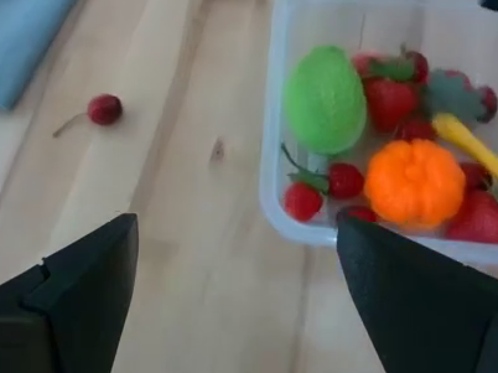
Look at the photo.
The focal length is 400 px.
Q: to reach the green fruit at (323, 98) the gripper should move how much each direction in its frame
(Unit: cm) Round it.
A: 6 cm to the right, 1 cm up and 14 cm forward
